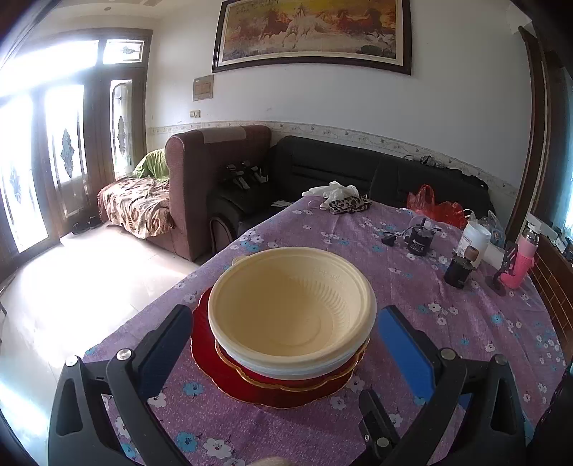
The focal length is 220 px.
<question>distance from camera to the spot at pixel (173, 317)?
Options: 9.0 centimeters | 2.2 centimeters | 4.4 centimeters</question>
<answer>9.0 centimeters</answer>
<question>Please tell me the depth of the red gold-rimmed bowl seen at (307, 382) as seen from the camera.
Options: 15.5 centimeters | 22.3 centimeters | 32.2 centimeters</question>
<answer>15.5 centimeters</answer>
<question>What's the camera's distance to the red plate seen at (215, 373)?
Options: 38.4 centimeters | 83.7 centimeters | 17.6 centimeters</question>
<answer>17.6 centimeters</answer>
